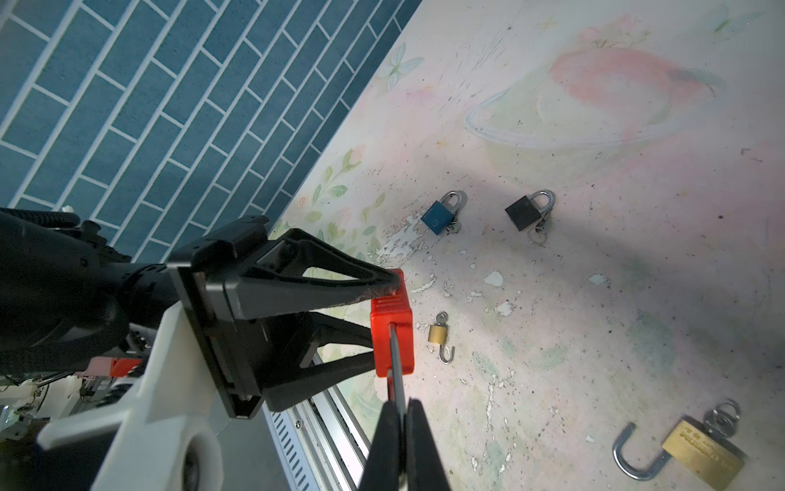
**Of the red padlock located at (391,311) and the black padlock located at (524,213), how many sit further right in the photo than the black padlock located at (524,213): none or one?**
none

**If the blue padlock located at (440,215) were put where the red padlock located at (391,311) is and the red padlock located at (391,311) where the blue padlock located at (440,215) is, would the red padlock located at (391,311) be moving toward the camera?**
no

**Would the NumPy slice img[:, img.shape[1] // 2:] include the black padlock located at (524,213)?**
yes

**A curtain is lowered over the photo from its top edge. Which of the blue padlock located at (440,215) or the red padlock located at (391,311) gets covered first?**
the blue padlock

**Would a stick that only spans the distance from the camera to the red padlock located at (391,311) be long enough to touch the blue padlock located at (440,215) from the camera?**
no

